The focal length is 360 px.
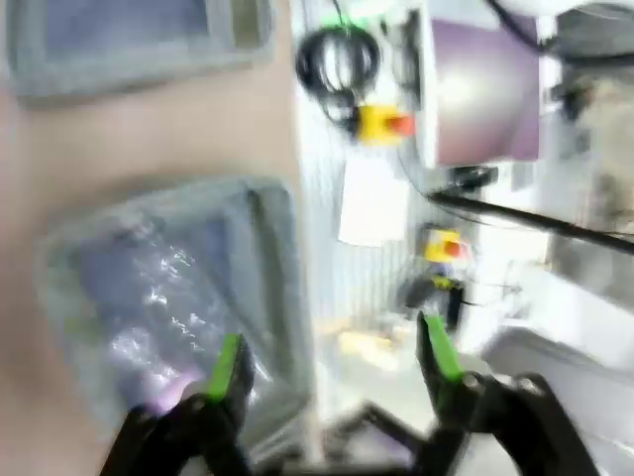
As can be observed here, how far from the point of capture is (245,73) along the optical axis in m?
0.341

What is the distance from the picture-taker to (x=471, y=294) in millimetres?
890

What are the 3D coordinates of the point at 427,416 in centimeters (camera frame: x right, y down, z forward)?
(21.1, 32.9, 61.3)

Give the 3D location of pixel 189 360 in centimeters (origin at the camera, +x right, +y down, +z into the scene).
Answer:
(-14.3, 13.1, 37.2)

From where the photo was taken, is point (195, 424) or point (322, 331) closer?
point (195, 424)

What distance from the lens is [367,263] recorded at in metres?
0.725

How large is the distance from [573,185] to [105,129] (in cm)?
140.0

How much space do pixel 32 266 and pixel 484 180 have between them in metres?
0.835

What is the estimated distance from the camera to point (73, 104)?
246mm

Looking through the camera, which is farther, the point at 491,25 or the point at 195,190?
the point at 491,25

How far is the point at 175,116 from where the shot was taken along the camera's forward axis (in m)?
0.310

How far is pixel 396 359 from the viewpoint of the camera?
0.720 m

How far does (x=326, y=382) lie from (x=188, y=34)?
69.5 cm

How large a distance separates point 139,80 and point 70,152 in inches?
3.44

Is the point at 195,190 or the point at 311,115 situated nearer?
the point at 195,190

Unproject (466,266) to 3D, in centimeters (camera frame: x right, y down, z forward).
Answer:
(37.4, 5.7, 85.2)

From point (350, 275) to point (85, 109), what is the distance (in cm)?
55.6

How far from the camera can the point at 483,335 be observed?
1006 millimetres

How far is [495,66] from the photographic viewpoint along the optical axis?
26.55 inches

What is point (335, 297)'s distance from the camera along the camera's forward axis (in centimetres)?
69.9

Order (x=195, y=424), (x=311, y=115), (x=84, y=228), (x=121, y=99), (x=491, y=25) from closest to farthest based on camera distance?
(x=195, y=424) < (x=84, y=228) < (x=121, y=99) < (x=311, y=115) < (x=491, y=25)

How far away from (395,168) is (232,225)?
43.2 cm

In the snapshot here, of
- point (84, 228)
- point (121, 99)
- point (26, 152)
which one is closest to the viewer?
point (84, 228)
